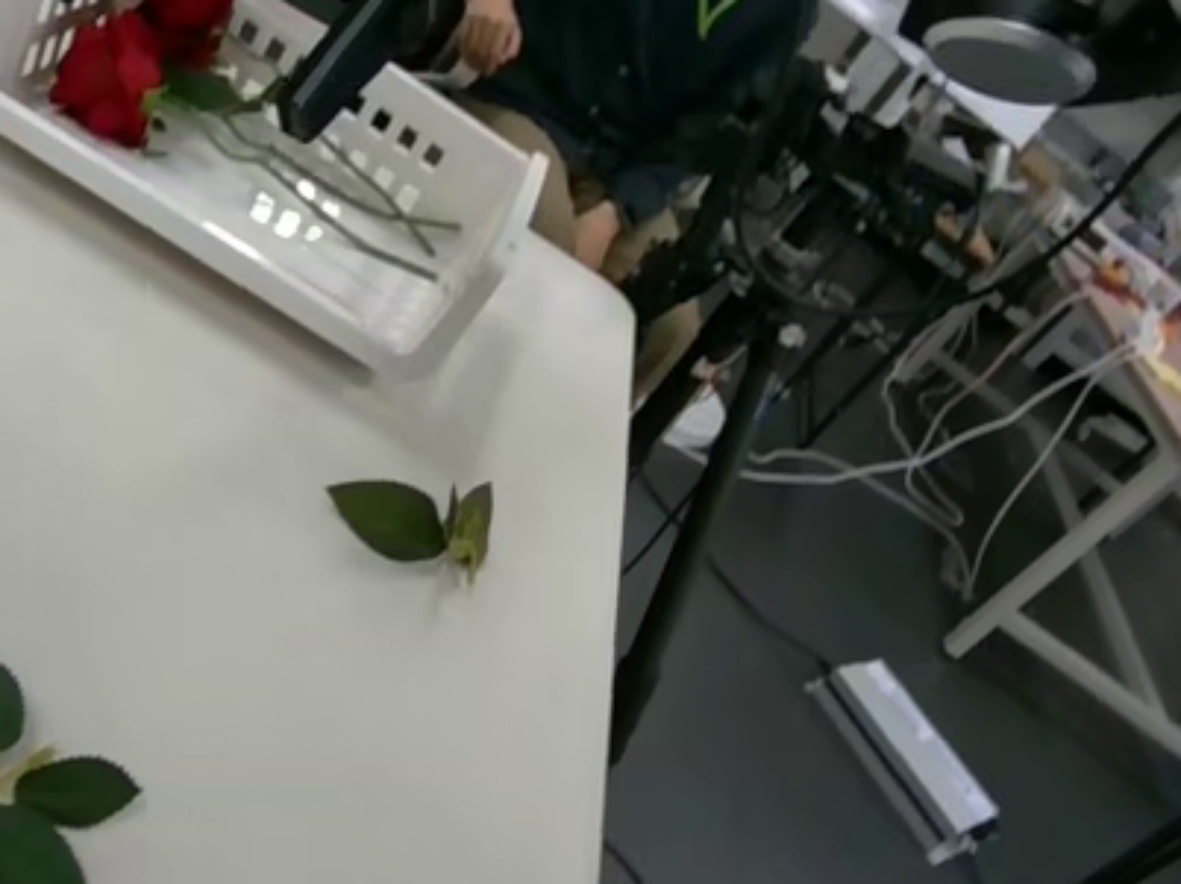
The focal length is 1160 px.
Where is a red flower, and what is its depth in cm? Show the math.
Position in the image: (107, 77)
Edge pixels: (93, 130), (127, 12)
Apparent size = sqrt((127 - 93)**2 + (130 - 12)**2) = 123 px
Real size ~ 8.4 cm
Distance = focal length * real size / apparent size = 1160 * 8.4 / 123 = 79.2 cm
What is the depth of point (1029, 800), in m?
2.463
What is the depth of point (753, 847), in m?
1.873
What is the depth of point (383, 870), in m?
0.497
